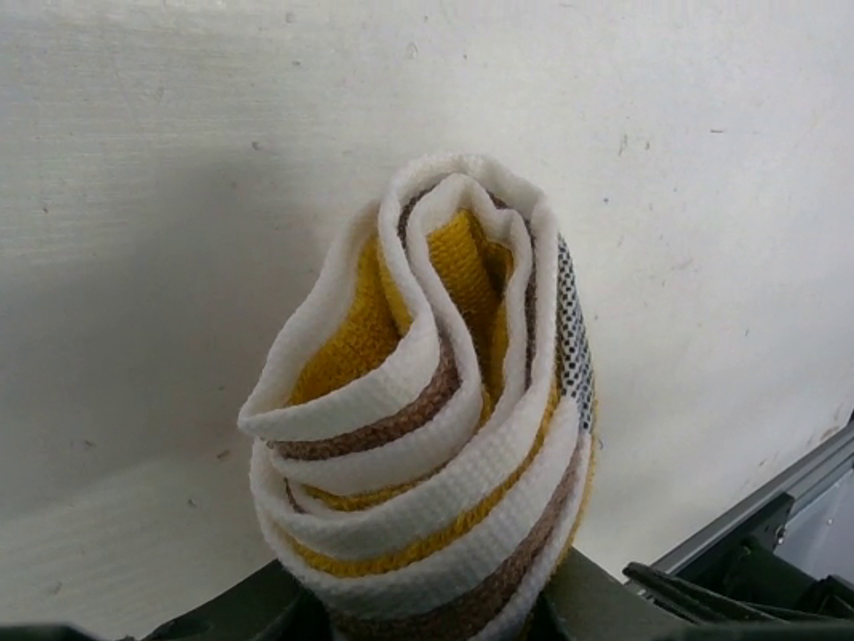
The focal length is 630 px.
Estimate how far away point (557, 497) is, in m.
0.086
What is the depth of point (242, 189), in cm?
14.3
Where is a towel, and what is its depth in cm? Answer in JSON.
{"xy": [419, 411], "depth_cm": 7.6}
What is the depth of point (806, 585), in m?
0.460
